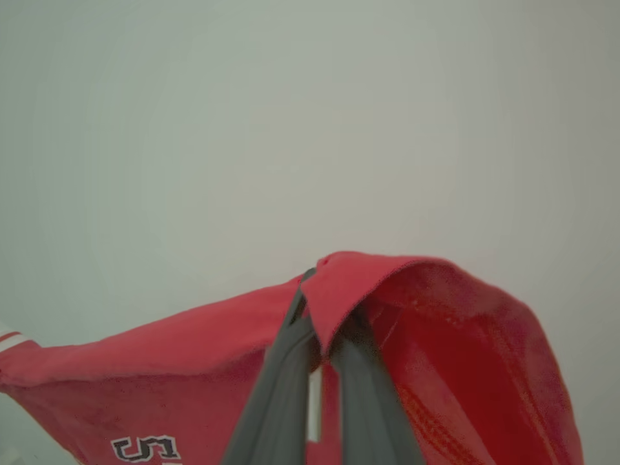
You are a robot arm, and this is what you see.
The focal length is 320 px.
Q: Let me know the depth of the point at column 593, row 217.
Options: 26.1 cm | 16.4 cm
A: 26.1 cm
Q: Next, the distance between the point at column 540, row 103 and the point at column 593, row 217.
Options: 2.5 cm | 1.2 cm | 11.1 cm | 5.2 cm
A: 11.1 cm
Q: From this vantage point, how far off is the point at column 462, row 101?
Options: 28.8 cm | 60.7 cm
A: 28.8 cm
